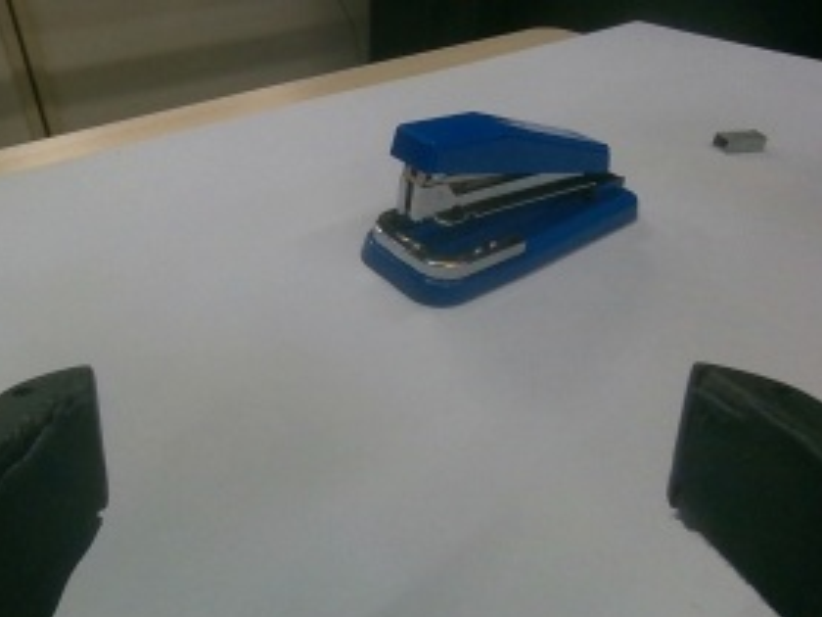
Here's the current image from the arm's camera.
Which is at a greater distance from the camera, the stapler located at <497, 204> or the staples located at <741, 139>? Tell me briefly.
The staples.

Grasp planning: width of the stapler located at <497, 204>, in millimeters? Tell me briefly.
Roughly 68 mm.

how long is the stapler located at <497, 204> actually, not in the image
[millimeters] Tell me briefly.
About 109 mm, I think.

